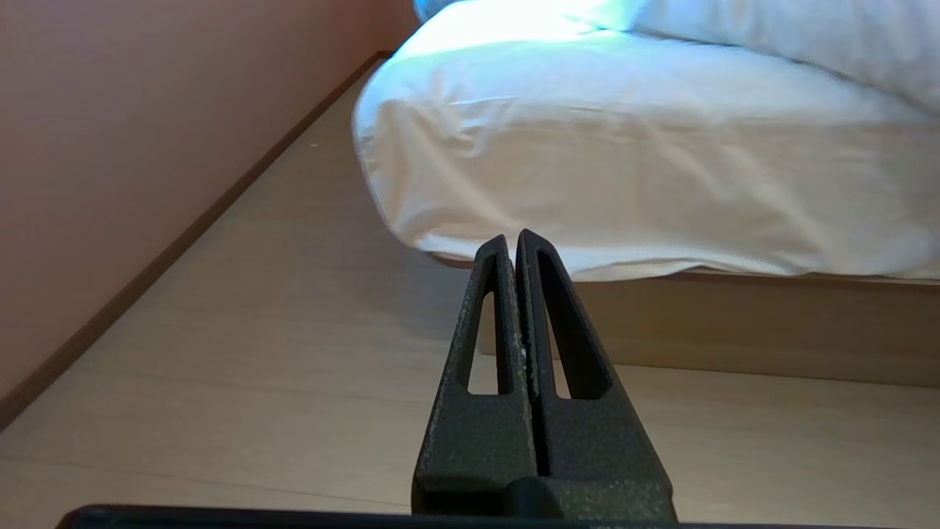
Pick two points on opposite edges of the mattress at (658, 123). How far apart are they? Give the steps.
Real span ≈ 35.8 cm
Opposite edges: (632, 278), (673, 40)
Span in pixels = √((673 − 632)² + (278 − 40)²) = 242 px
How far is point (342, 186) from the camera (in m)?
1.578
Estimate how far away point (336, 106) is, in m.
2.156
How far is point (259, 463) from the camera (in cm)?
82.5
